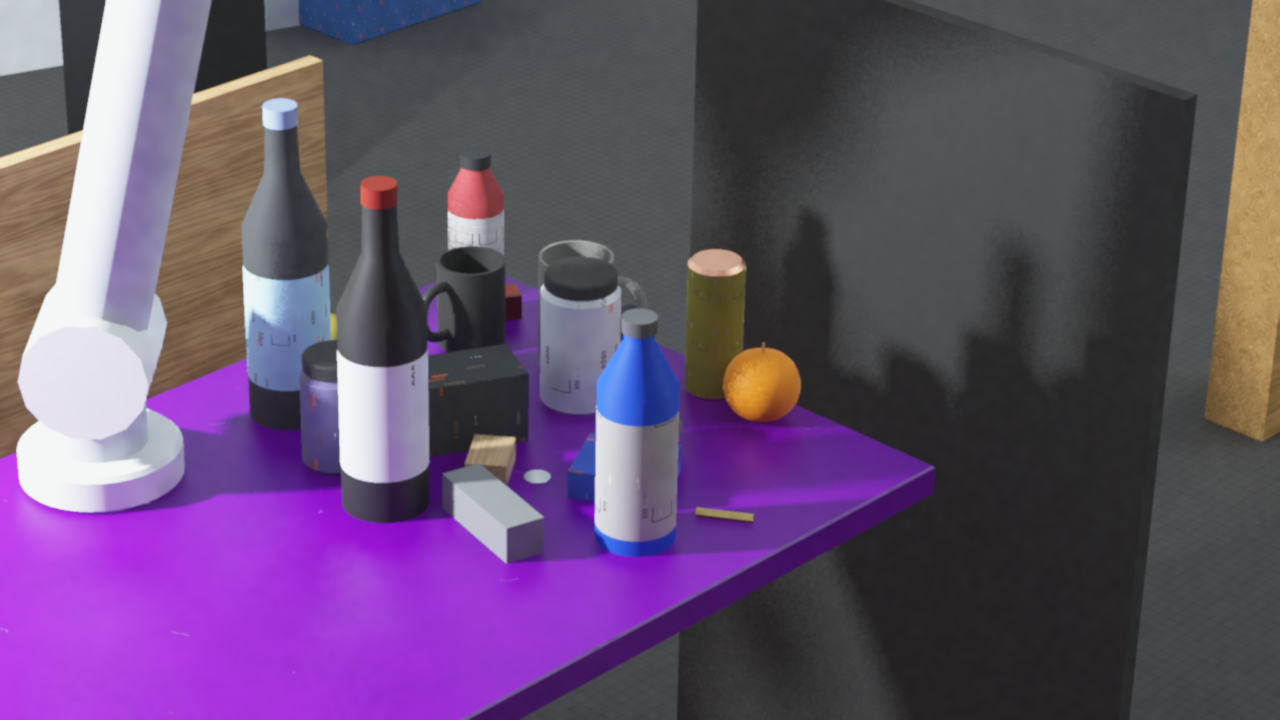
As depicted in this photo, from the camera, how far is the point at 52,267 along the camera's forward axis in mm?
3013

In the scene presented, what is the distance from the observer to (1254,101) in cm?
412.0

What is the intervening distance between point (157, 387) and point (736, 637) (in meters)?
0.757

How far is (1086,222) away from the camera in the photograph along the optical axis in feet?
9.688

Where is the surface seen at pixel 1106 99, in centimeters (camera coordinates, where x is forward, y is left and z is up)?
(288.8, -43.9, 24.5)

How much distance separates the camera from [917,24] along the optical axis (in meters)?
3.023

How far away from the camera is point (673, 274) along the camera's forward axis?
475.5cm

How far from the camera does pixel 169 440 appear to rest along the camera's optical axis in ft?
8.791

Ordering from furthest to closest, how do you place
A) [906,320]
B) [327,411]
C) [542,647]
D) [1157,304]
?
1. [906,320]
2. [1157,304]
3. [327,411]
4. [542,647]

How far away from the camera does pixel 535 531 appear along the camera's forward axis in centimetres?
257.6

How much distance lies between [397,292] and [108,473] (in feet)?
1.006

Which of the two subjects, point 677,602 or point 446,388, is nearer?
point 677,602

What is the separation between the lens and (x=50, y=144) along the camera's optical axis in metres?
2.979

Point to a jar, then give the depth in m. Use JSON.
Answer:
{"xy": [577, 332], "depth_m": 2.761}

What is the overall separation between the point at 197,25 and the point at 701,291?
556 mm

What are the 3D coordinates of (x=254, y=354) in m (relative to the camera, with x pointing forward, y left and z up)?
(2.753, 0.346, 0.005)

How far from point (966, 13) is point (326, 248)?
3.252 meters

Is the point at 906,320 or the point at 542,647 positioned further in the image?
the point at 906,320
